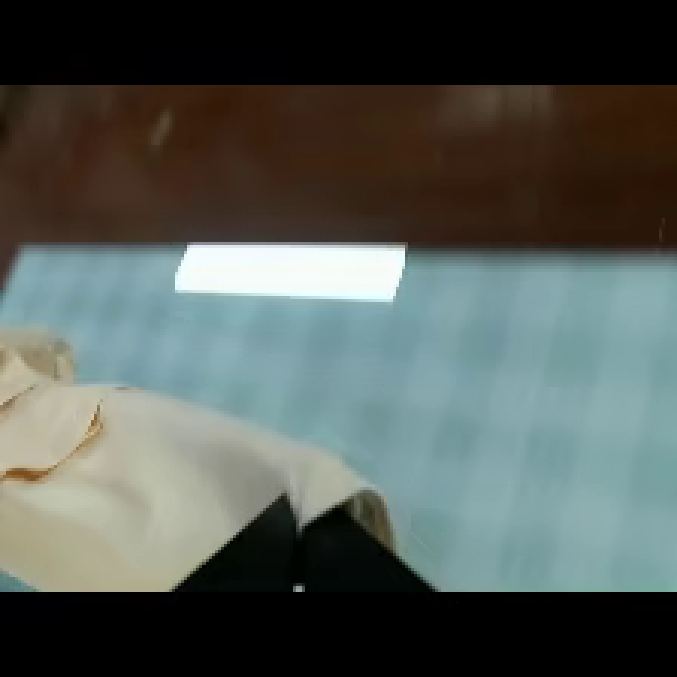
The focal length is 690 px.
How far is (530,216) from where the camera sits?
0.62 metres

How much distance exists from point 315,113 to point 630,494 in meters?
0.55

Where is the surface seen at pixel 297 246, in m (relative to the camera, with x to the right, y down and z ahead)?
(0.004, -0.138, 0.733)

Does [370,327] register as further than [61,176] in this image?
No

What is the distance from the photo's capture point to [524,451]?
539 millimetres

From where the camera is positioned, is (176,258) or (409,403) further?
(176,258)

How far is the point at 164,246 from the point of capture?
82.8 centimetres

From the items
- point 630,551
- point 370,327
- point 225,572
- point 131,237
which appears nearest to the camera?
point 225,572

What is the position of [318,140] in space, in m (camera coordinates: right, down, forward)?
(0.029, -0.270, 0.791)

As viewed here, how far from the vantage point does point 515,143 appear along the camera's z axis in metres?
0.67

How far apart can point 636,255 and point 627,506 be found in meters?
0.21

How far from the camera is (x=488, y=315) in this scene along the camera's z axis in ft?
1.97

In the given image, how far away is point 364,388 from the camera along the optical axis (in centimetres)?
62.6

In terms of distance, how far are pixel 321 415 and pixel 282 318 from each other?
12.1cm

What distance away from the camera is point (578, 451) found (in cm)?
52.0

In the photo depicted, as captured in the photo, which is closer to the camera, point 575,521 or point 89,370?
point 575,521

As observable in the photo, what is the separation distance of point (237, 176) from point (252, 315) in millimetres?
205

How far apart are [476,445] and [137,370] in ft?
1.27

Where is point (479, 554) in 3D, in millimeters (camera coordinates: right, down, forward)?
(140, 135, 523)

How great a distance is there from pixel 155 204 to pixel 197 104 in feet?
0.53

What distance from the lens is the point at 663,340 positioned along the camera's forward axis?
20.71 inches

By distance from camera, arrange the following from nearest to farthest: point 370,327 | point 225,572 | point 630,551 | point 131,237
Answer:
1. point 225,572
2. point 630,551
3. point 370,327
4. point 131,237

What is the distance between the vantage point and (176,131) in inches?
36.22
